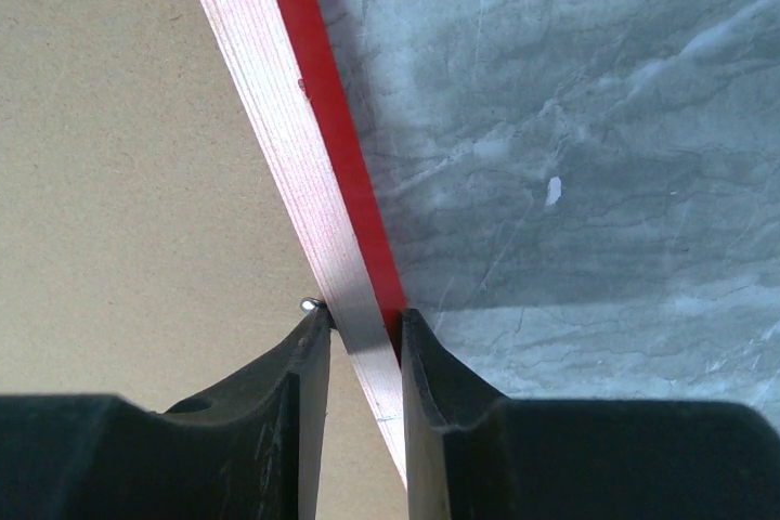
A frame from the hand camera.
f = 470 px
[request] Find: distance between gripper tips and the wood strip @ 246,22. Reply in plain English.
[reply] Around 8.8 centimeters, I'd say.
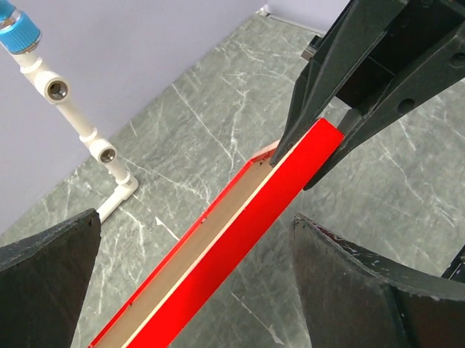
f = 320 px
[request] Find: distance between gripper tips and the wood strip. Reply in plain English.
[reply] Around 5.1 centimeters, I'd say.
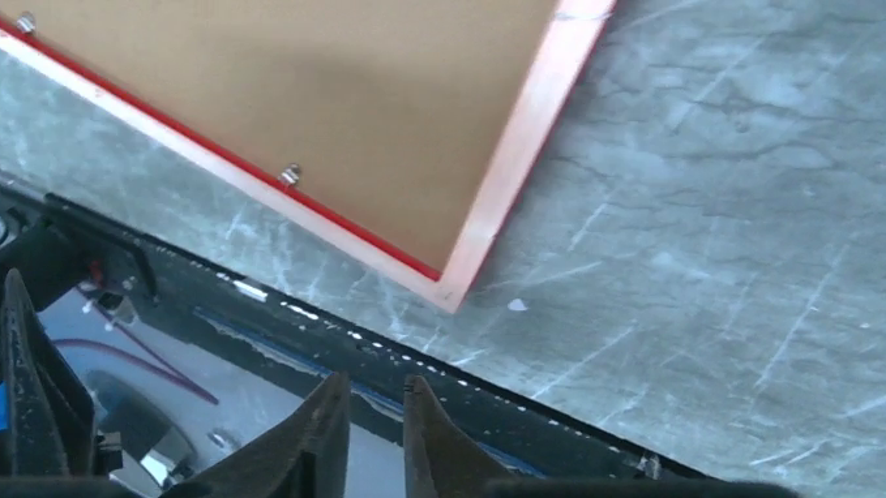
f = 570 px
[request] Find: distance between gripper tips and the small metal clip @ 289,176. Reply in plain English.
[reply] Around 19.7 centimeters, I'd say.
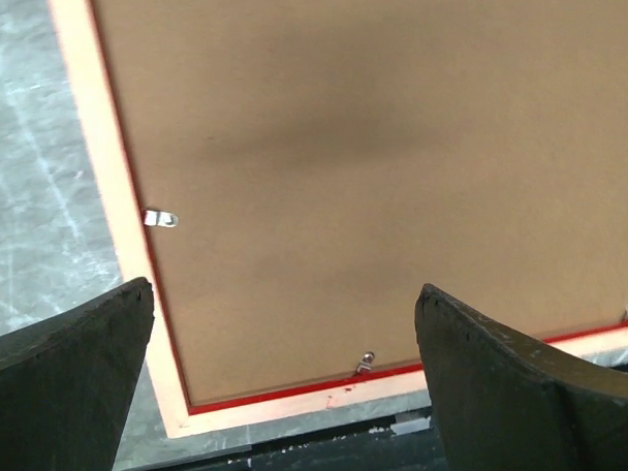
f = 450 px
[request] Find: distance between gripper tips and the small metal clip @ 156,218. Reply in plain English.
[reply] Around 12.4 centimeters, I'd say.
